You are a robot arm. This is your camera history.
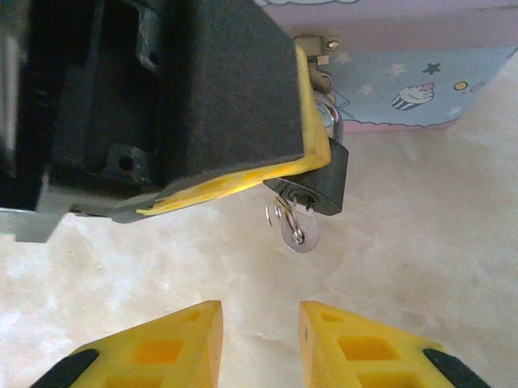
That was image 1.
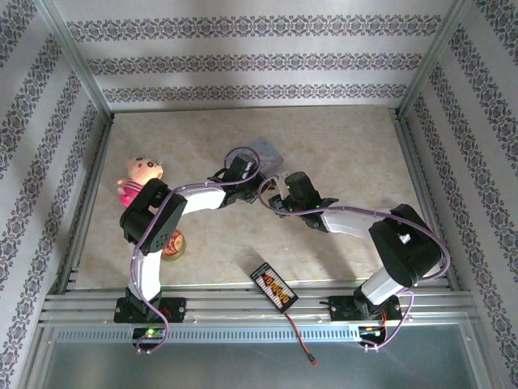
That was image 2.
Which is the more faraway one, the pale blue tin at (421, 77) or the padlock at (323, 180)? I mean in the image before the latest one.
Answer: the pale blue tin
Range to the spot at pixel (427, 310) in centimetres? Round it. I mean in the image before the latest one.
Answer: approx. 14cm
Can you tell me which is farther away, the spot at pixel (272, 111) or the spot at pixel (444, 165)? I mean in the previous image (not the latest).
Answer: the spot at pixel (444, 165)
